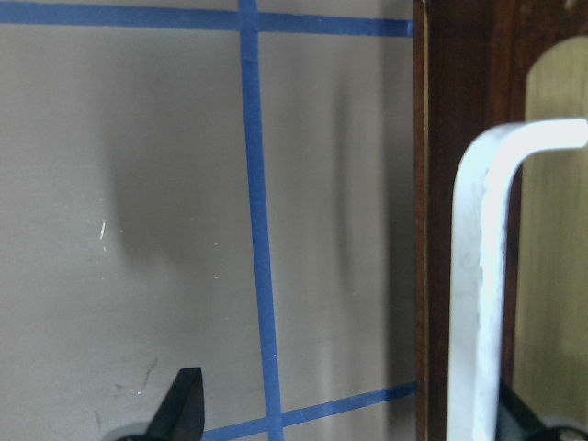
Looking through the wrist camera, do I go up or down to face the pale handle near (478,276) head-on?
up
